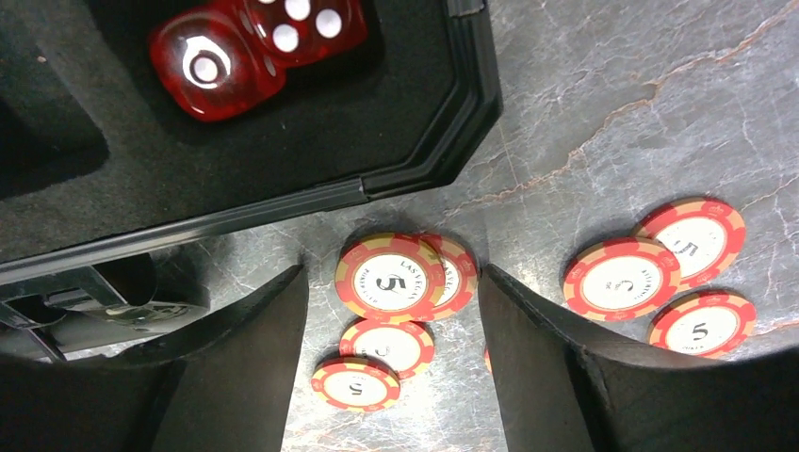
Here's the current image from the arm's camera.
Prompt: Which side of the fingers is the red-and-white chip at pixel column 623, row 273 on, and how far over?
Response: Right: 8.2cm

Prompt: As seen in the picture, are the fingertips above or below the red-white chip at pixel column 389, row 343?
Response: Above

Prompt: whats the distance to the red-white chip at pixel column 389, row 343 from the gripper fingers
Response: 3.7cm

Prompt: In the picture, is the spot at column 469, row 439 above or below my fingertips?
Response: Below

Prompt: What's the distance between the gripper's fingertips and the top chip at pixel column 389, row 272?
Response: 0.5cm

